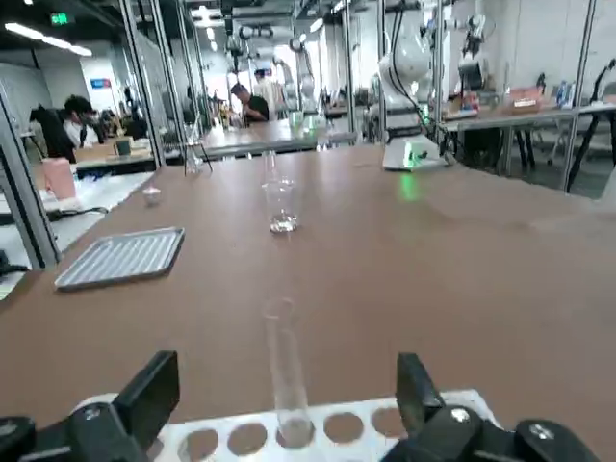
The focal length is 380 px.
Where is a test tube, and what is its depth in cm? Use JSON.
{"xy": [282, 337], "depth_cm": 19.0}
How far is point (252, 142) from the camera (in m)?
2.571
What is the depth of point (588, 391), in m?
0.343
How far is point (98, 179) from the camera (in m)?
1.769
